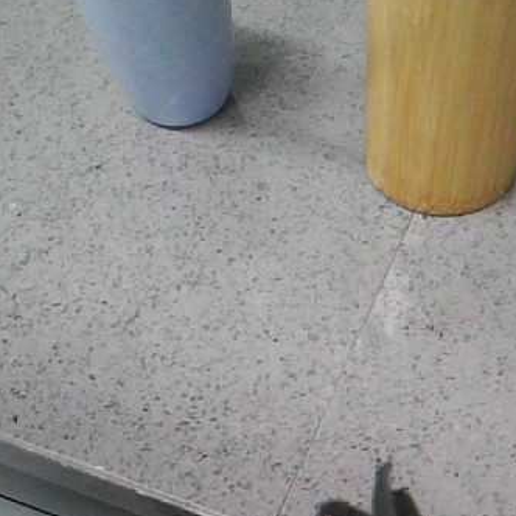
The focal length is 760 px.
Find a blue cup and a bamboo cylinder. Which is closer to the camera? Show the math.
Blue cup: pixel (167, 42), depth ≈ 36.1 cm
Bamboo cylinder: pixel (454, 58), depth ≈ 30.6 cm
Compare the depths: 30.6 < 36.1
Closer: bamboo cylinder
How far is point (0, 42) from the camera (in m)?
0.458
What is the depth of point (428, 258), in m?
0.370
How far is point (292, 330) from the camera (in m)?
0.349
